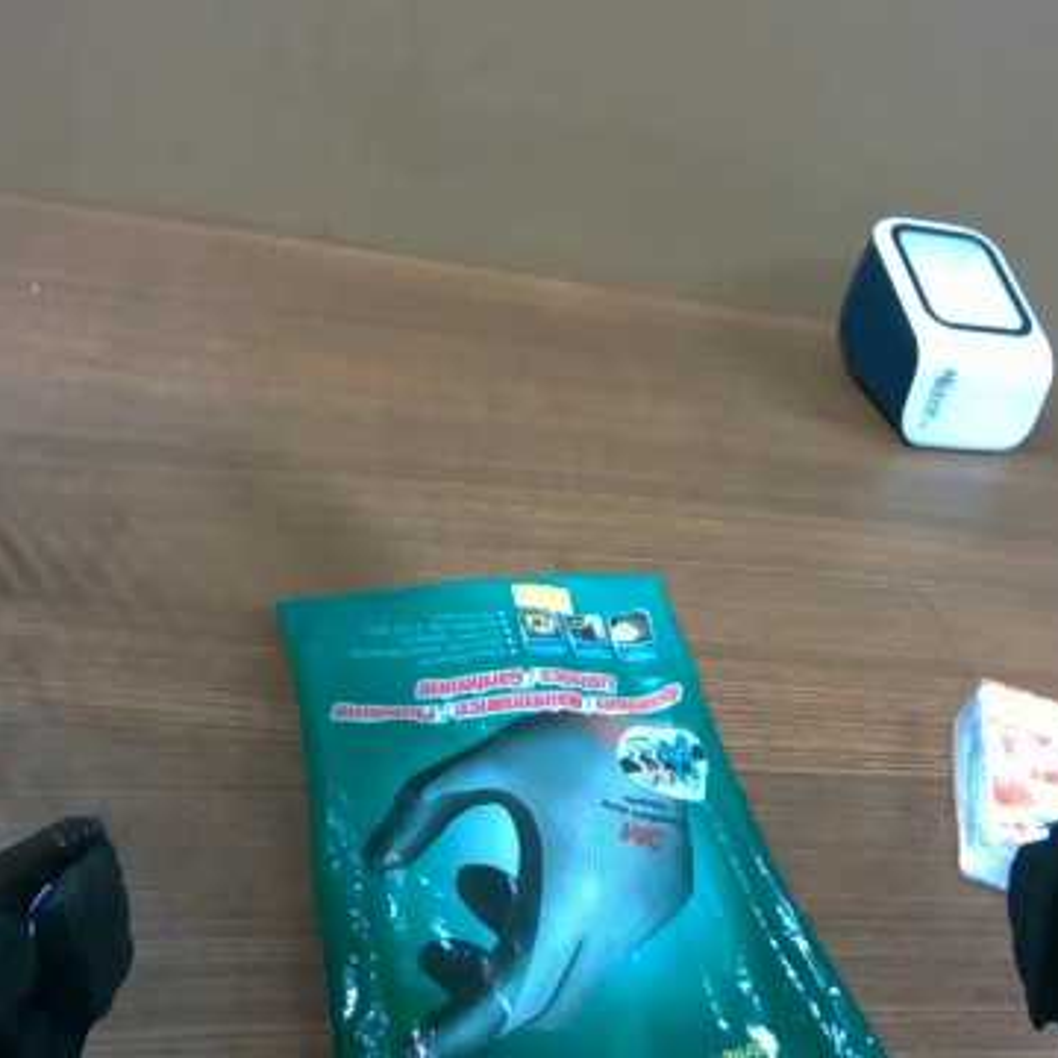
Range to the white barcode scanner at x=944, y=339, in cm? Roughly 50.6 centimetres from the viewpoint.
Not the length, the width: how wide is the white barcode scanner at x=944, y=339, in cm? It measures about 11.7 centimetres.
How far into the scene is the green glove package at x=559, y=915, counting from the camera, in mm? About 244 millimetres from the camera.
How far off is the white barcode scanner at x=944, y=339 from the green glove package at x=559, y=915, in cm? 38.4 centimetres
